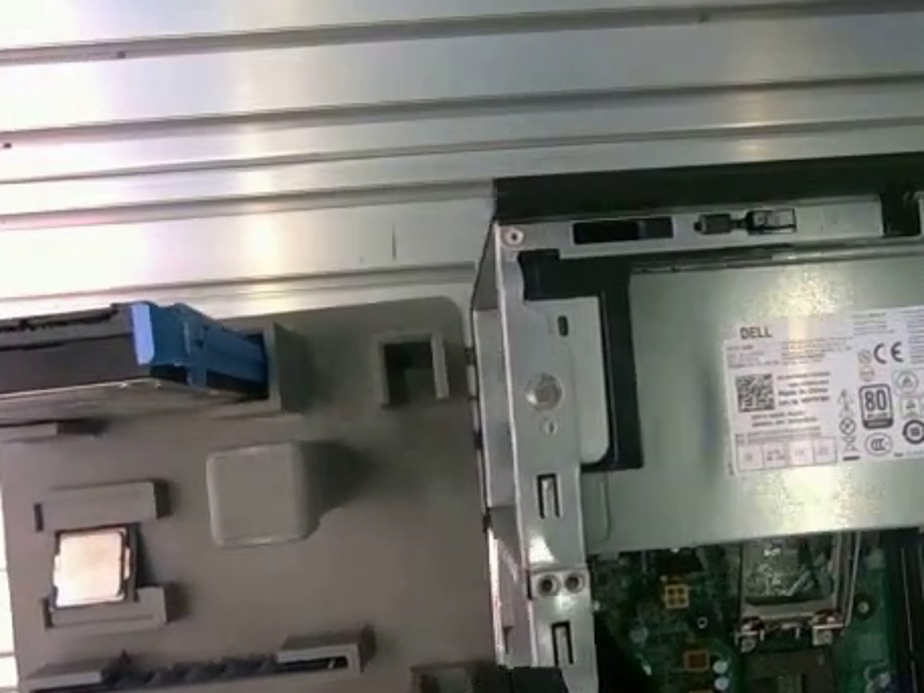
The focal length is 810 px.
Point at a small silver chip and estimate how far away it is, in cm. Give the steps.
Location: (94, 558)
Edges: (53, 567), (132, 567)
Size in pixels = 132 - 53 = 79 px
Actual size ≈ 3.5 cm
Distance from the camera = focal length × actual size / size in pixels = 810 × 3.5 / 79 = 35.9 cm
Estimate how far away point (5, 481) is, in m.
0.36
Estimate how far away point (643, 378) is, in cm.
22.1
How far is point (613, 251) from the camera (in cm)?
21.3
